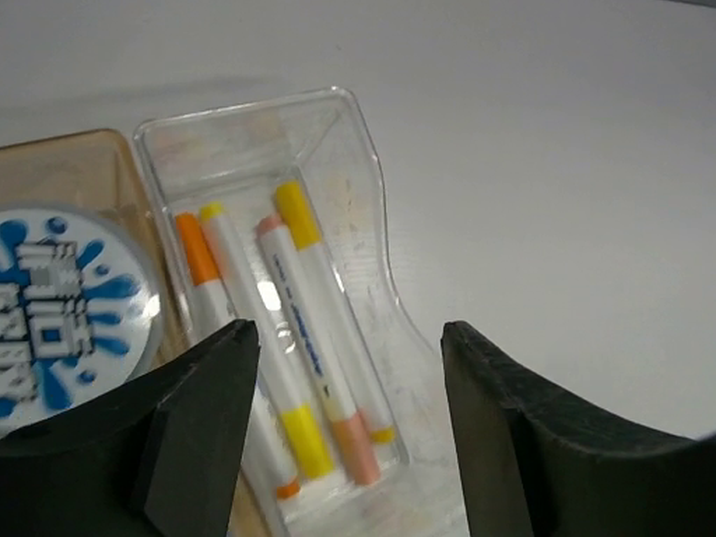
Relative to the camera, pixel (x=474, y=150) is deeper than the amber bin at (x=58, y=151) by 14.3 cm.
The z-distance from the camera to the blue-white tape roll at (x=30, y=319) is 14.2 cm.
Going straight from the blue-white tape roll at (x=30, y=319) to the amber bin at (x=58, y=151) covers 5.0 cm.
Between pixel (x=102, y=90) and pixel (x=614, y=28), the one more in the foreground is pixel (x=102, y=90).
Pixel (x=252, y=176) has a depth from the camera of 24.8 cm.
